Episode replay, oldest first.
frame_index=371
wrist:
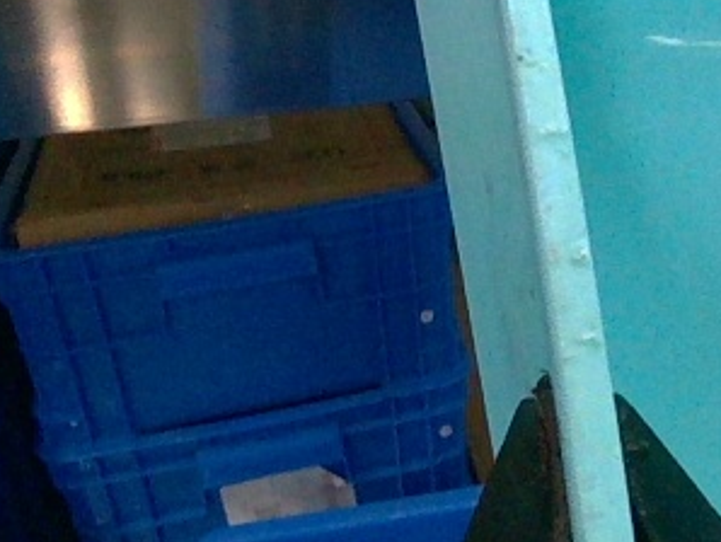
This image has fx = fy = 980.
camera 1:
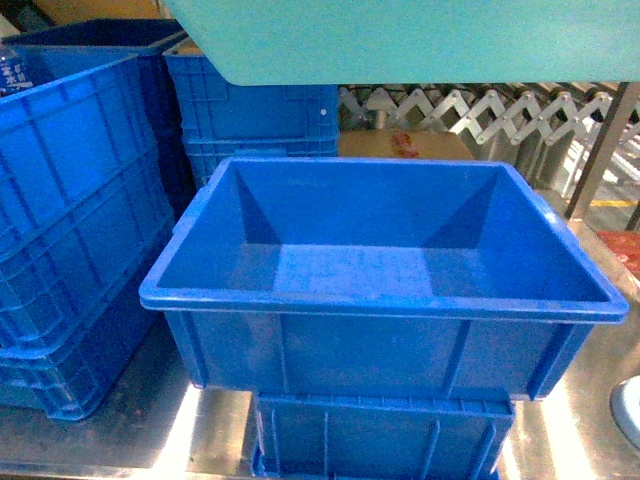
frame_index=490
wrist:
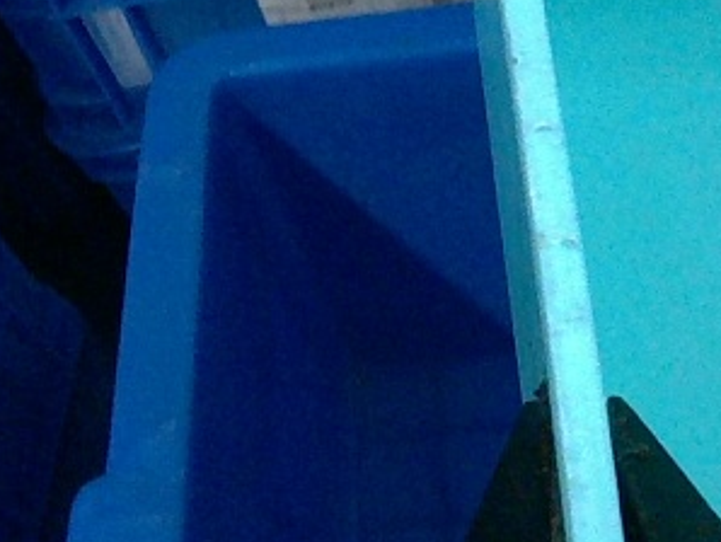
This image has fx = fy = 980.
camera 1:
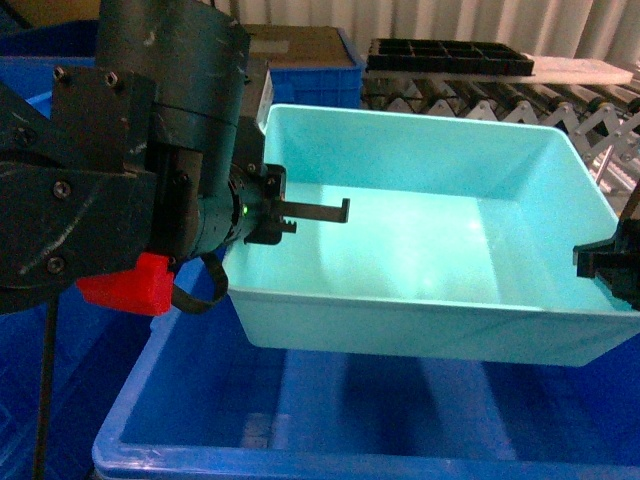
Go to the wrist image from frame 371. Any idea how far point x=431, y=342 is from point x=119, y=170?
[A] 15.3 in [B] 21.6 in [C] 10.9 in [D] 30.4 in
[C] 10.9 in

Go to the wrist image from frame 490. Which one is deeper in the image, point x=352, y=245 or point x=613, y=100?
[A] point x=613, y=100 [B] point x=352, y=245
[B] point x=352, y=245

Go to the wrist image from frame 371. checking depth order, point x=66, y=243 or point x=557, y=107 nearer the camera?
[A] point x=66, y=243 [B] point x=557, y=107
[B] point x=557, y=107

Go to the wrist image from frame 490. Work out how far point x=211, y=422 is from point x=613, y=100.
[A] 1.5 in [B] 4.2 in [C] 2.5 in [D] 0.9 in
[B] 4.2 in

